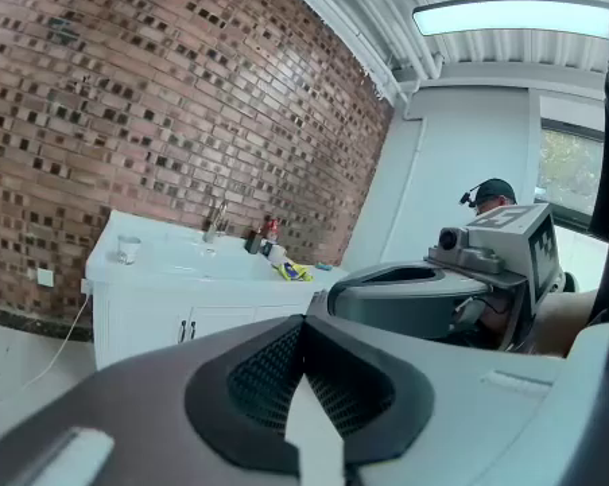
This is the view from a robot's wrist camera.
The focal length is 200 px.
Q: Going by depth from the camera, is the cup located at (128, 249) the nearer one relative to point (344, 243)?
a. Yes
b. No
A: a. Yes
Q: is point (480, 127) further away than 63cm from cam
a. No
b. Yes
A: b. Yes
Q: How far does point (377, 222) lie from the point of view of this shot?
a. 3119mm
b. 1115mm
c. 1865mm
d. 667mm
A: c. 1865mm
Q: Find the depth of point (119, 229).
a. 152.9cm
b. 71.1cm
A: b. 71.1cm
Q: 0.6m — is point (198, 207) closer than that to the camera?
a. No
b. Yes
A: a. No
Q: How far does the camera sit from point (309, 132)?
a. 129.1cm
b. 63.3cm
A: a. 129.1cm
